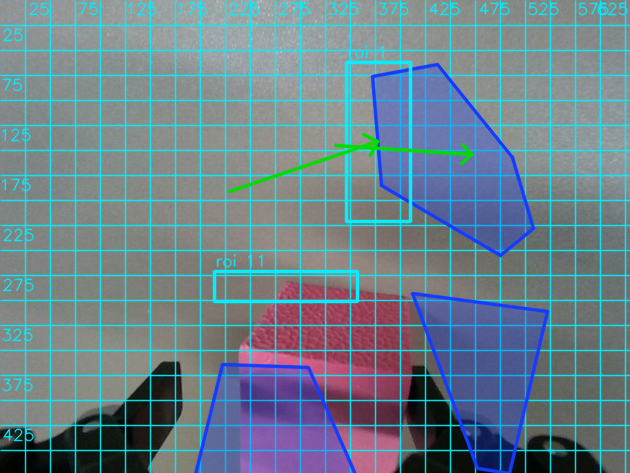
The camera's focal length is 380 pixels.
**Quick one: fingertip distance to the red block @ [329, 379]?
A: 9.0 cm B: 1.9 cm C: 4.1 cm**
C

